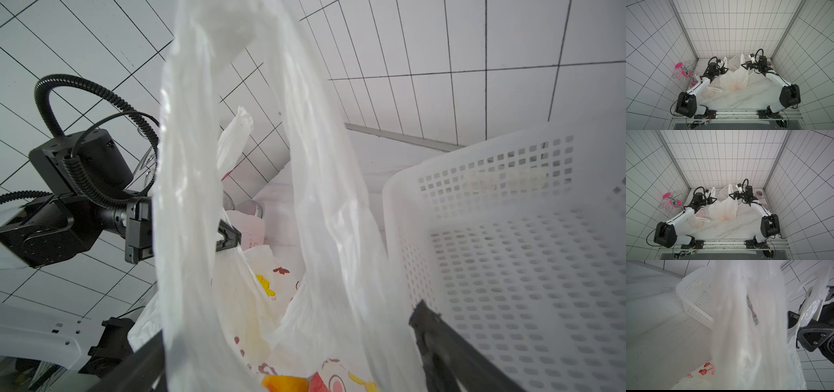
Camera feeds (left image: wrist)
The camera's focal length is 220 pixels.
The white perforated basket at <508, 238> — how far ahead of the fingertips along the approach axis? Approximately 0.191 metres.
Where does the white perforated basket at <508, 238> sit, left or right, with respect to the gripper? Right.
